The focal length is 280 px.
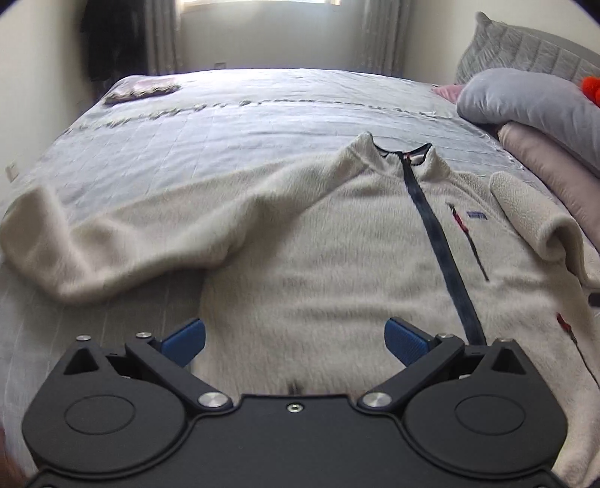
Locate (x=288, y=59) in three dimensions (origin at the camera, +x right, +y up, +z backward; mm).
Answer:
(-48, 1624, -1934)

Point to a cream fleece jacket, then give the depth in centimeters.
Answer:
(319, 263), 30.1 centimeters

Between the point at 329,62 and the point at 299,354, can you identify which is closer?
the point at 299,354

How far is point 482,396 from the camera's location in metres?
0.052

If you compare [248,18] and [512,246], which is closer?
[512,246]

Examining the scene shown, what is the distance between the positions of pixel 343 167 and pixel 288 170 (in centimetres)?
9.7

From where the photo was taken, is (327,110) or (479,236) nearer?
(479,236)

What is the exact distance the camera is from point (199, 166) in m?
0.443

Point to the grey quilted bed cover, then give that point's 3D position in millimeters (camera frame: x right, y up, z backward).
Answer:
[263,124], at (-72, 296, -592)

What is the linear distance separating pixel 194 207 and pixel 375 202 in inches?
9.96

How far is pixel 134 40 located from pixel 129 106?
1.355m

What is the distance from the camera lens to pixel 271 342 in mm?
233

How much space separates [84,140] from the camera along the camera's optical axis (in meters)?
0.551

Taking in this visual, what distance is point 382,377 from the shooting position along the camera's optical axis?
0.210 metres

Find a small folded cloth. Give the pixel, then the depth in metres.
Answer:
(141, 90), 0.809 metres

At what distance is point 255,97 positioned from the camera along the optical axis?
2.489 ft

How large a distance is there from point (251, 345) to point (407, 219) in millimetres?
269

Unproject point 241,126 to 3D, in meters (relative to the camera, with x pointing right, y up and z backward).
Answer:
(-0.119, 0.286, -0.580)

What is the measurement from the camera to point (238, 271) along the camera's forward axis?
0.924 ft

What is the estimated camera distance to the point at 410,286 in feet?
0.937
